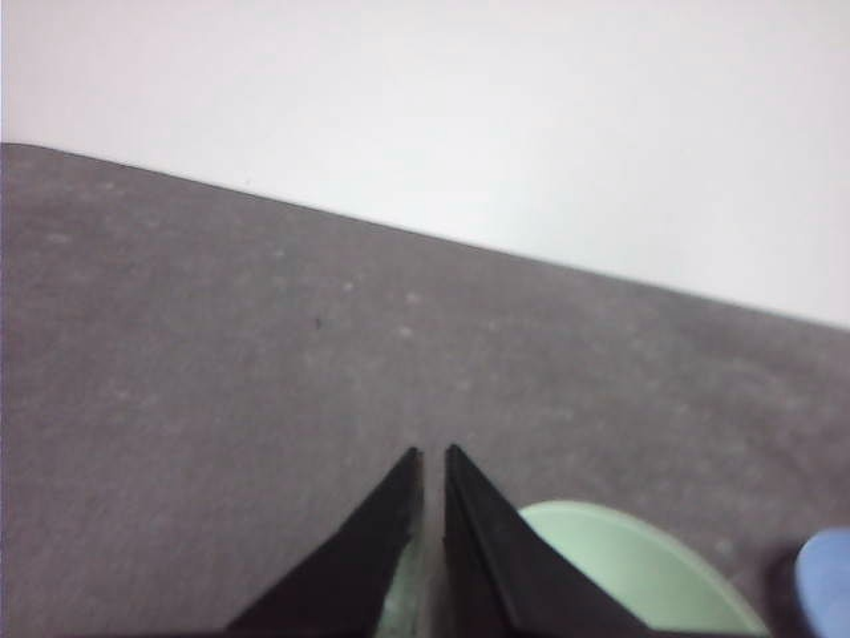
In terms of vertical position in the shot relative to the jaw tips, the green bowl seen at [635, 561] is further down.
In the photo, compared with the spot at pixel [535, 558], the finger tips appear higher.
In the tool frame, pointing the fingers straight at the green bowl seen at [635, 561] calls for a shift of 10.2 cm to the right and 15.5 cm down.
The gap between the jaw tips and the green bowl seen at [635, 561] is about 23.4 cm.
